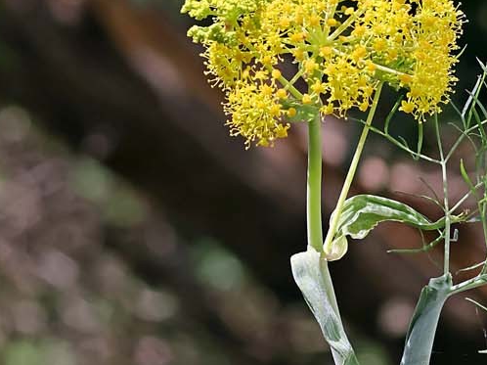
Can you tell how far the yellow flower cluster at 324,22 is from the camera? -> 59.6 cm.
Estimate the actual length of the curved stem at 351,170. -> Maybe 4.9 cm.
